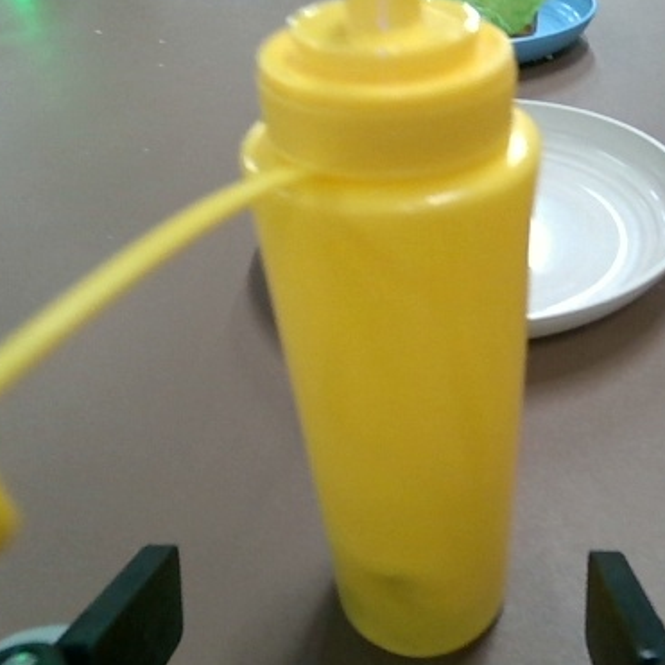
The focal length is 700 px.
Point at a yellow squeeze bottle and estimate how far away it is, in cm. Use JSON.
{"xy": [393, 251], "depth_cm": 9.7}
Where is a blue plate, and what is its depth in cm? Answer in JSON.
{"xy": [569, 6], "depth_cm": 55.7}
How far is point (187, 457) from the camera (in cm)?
23.5
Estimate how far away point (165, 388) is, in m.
0.26
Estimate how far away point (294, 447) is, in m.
0.24
